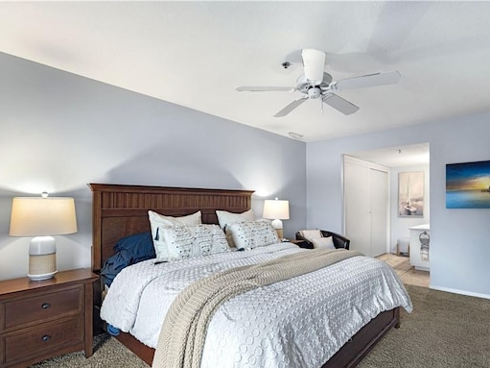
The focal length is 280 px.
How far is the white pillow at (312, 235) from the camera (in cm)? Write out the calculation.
Edges: (300, 235), (322, 234)
Real span ~ 36.8 cm
Span in pixels = sqrt((322 - 300)**2 + (235 - 234)**2) = 22 px
Depth = focal length * real span / span in pixels = 280 * 36.8 / 22 = 468.4 cm
